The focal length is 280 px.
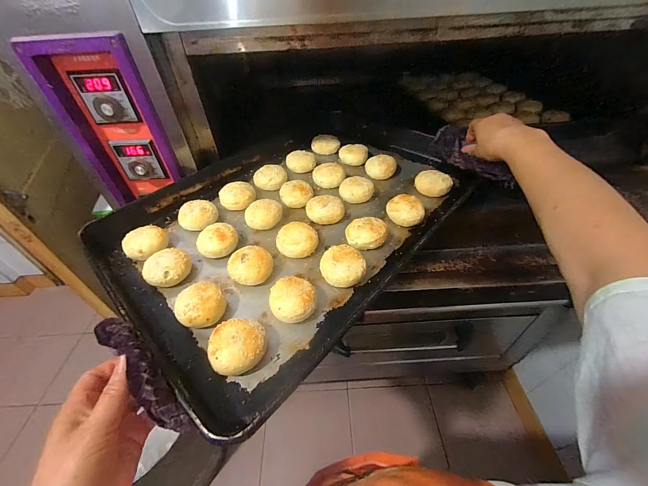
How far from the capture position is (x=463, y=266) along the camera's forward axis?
392 millimetres

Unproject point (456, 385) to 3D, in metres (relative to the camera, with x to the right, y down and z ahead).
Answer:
(0.626, 0.676, 1.308)

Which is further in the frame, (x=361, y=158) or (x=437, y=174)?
(x=361, y=158)

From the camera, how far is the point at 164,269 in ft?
1.214

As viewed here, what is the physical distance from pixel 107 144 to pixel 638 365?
0.709 metres

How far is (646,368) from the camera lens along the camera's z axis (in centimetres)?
18.7

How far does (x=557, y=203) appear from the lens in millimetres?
312

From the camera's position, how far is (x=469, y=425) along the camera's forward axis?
1256mm

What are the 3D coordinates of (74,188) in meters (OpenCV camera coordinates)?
(-0.858, -0.188, 0.952)

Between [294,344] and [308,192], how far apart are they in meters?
0.271

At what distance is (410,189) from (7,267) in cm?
272.3

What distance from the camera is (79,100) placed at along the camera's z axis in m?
0.430

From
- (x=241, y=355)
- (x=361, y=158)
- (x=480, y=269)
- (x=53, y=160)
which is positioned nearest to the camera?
(x=241, y=355)

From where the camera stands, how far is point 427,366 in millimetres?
1370

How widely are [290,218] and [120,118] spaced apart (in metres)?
0.315

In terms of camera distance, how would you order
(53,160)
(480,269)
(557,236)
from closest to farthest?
(557,236) → (480,269) → (53,160)

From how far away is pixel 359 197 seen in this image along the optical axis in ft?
1.602

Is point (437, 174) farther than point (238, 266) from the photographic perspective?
Yes

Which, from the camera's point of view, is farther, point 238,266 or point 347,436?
point 347,436

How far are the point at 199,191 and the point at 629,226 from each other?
0.591 meters

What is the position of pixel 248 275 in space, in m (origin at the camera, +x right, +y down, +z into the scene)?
(-0.099, 0.042, 0.365)

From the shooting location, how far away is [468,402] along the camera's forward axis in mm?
1275

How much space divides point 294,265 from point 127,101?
36.8 cm
